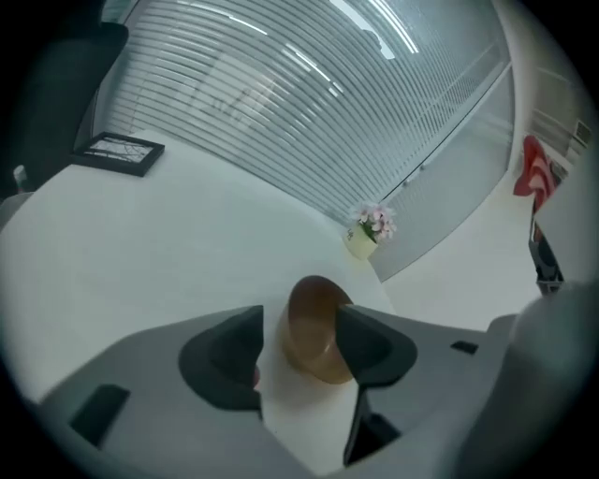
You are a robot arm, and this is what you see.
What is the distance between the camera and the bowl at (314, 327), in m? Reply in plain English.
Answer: Approximately 0.182 m.
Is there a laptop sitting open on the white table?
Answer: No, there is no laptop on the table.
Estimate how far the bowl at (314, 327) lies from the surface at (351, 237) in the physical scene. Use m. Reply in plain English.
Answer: It's about 0.336 m.
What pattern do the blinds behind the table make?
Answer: They make a pattern of many thin parallel stripes.
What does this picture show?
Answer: A gripper is reaching toward a brown bowl on a white table, with a small potted flower, a dark picture frame and window blinds beyond it.
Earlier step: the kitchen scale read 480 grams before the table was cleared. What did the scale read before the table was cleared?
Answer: The scale read 480 grams.
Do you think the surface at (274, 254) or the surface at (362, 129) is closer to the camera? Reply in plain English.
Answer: I'd say the surface at (274, 254).
